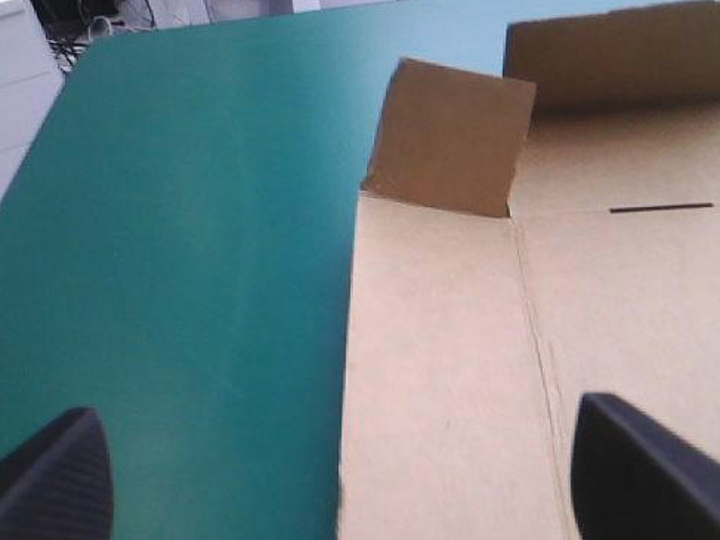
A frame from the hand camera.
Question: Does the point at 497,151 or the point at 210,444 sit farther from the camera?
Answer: The point at 497,151

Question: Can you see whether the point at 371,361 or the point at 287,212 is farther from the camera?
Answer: The point at 287,212

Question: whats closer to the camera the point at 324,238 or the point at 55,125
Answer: The point at 324,238

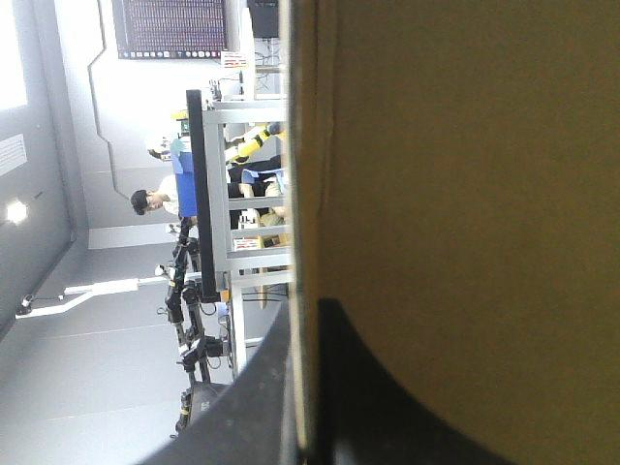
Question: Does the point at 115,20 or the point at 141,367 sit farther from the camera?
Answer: The point at 115,20

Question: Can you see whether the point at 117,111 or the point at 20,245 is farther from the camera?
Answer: The point at 117,111

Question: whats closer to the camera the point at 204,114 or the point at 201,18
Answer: The point at 204,114

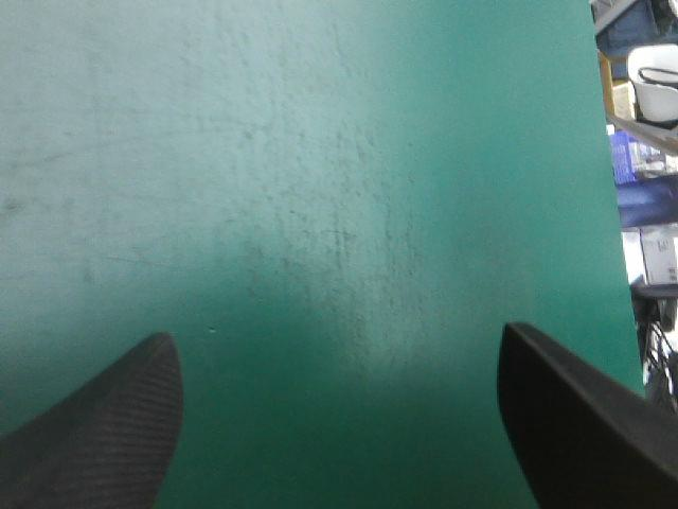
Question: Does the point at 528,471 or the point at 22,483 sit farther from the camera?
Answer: The point at 528,471

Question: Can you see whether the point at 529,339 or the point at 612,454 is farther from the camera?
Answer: The point at 529,339

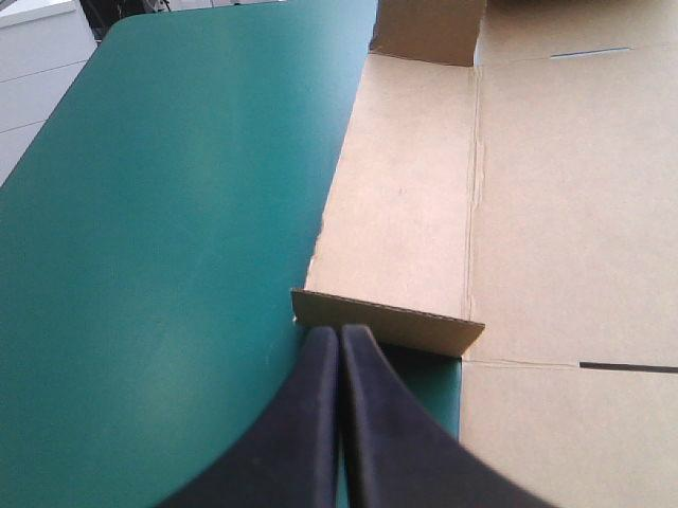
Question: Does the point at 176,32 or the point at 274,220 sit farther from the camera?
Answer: The point at 176,32

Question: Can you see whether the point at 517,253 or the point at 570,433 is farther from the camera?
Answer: The point at 517,253

